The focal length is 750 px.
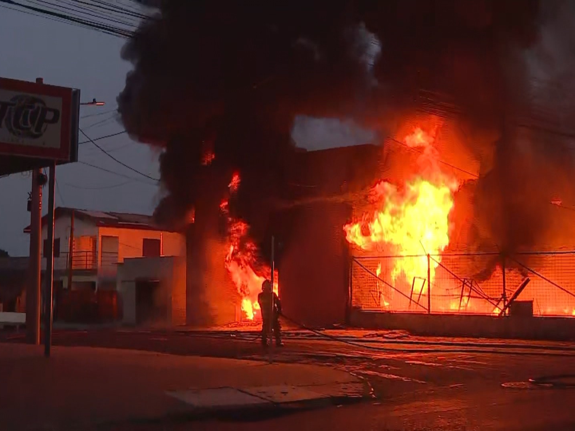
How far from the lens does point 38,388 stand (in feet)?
33.8

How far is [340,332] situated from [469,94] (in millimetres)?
8691

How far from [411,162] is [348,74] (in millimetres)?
4038

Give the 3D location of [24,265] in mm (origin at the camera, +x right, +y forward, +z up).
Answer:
(-17360, 49519, -3281)

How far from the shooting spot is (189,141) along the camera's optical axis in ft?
87.7

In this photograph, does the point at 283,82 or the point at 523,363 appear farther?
the point at 283,82

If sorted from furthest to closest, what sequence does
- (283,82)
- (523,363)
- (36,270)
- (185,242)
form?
(185,242) > (283,82) > (36,270) > (523,363)

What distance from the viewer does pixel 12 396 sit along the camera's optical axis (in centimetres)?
971

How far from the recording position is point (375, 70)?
77.9ft

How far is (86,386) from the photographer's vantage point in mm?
10589

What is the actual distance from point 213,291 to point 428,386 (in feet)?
55.5

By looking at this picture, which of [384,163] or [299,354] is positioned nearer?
[299,354]

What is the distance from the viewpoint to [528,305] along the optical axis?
2148cm

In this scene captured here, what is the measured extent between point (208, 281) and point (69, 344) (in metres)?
8.84

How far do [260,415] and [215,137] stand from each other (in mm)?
18392

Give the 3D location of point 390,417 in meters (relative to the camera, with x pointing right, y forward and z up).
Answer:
(1.24, 9.01, -2.42)

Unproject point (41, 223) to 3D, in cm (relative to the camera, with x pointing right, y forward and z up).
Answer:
(-670, 2041, -21)

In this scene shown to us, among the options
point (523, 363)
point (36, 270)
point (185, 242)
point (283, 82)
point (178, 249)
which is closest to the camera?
point (523, 363)

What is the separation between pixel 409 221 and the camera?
2648cm

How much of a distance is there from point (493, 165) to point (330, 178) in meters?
5.74

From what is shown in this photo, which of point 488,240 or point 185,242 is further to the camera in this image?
point 185,242

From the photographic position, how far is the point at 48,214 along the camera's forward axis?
49.0 ft

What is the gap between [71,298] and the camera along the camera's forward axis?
3542 centimetres
